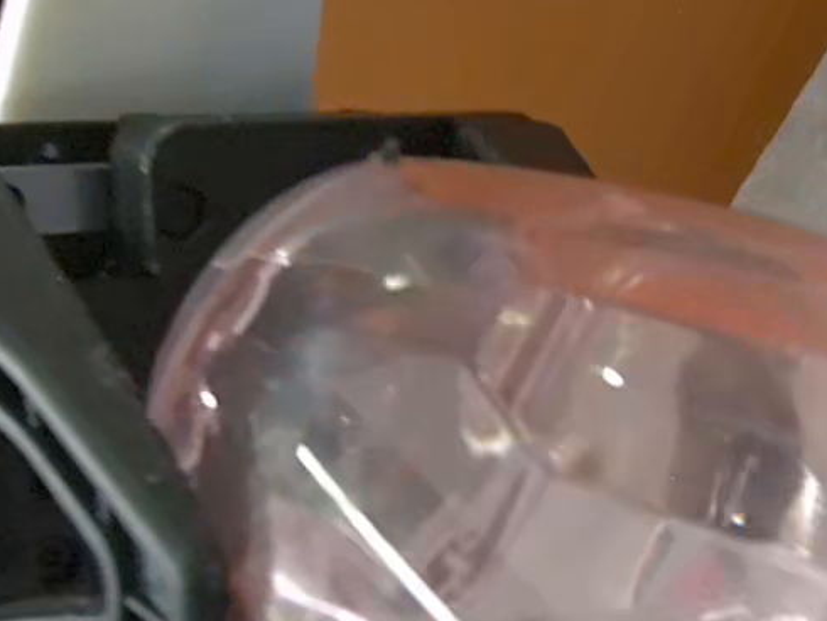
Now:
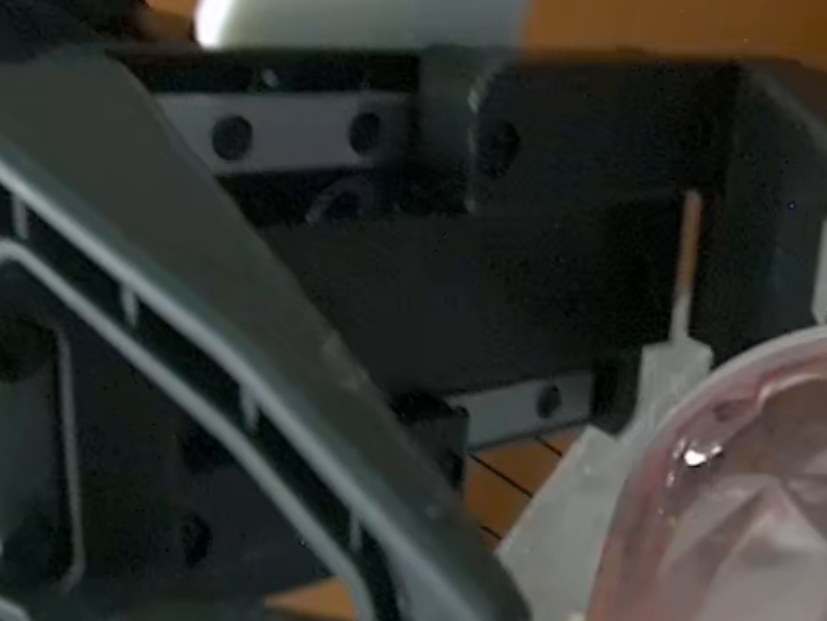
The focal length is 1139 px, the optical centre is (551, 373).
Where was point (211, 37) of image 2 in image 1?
out of view
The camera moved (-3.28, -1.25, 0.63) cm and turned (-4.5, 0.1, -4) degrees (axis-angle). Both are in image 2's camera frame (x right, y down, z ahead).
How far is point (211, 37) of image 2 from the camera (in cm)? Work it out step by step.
In image 1: out of view, so can't triangulate
Depth by eye ≈ 15.4 cm
